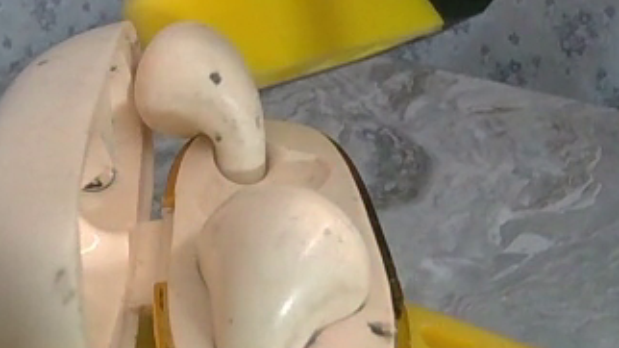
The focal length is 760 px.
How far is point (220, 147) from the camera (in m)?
0.087
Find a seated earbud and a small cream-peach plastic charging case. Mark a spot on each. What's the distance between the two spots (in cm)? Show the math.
Seated earbud: at (193, 79), depth: about 8.4 cm
Small cream-peach plastic charging case: at (60, 256), depth: about 6.7 cm
Gap across the image: about 1.8 cm
Depth gap = 8.4 - 6.7 = 1.7 cm
Distance = sqrt(gap across the image^2 + depth gap^2) = sqrt(1.8^2 + 1.7^2) = 2.5 cm
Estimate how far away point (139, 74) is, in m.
0.088
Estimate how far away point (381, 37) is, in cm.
13.4
